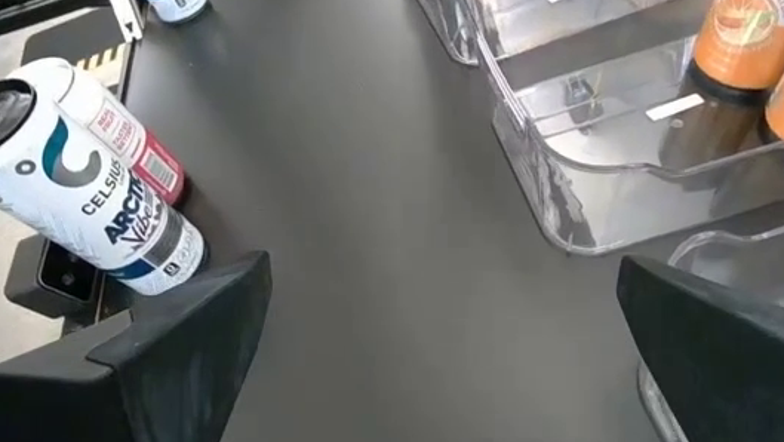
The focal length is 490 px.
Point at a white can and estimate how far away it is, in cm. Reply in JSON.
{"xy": [9, 150], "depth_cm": 22.1}
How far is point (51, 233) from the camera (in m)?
0.259
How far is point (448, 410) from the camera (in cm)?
26.5
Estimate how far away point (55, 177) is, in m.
0.239
